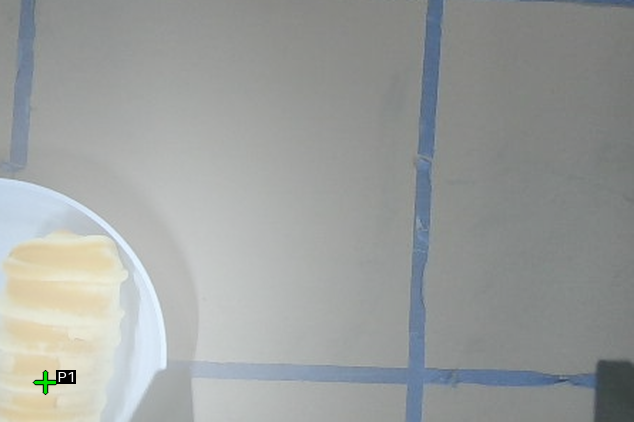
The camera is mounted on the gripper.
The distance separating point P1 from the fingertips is 10.0 inches.
